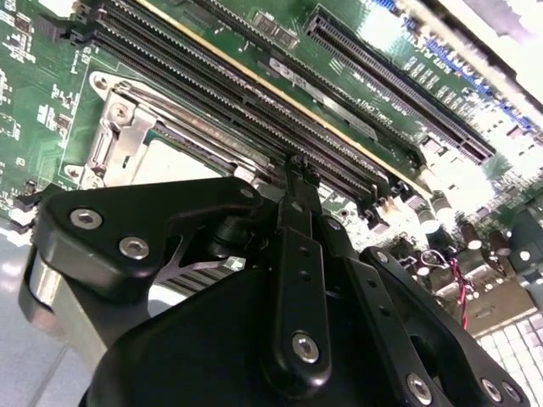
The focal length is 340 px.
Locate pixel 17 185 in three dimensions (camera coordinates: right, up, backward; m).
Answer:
(-0.138, 0.009, -0.181)

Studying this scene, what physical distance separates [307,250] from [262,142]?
69mm

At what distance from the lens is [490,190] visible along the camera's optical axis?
0.155 m

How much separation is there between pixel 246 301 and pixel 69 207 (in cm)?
4.4

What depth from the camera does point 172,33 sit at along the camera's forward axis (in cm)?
12.1

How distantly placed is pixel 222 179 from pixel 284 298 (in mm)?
54

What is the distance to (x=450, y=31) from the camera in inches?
2.16

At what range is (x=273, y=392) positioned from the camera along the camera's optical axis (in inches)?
2.37

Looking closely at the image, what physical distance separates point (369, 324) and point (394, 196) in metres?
0.082

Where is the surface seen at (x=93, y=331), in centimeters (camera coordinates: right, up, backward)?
(-3.4, -2.5, -6.4)

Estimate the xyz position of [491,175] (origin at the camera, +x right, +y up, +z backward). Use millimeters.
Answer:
(100, 12, -150)

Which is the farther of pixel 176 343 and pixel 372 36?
pixel 372 36

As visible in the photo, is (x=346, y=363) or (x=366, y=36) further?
(x=366, y=36)

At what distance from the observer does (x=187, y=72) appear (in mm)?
130

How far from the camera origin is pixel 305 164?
0.152 meters

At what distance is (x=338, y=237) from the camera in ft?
0.386

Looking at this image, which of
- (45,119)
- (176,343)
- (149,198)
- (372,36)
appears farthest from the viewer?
(45,119)

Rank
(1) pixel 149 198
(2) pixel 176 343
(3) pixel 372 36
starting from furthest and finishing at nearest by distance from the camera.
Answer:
1. (3) pixel 372 36
2. (1) pixel 149 198
3. (2) pixel 176 343

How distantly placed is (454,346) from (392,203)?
7.1 centimetres

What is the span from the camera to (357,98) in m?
0.134

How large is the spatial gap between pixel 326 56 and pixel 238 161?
0.058 metres

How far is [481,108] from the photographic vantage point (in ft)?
0.429

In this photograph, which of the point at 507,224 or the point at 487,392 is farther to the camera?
the point at 507,224
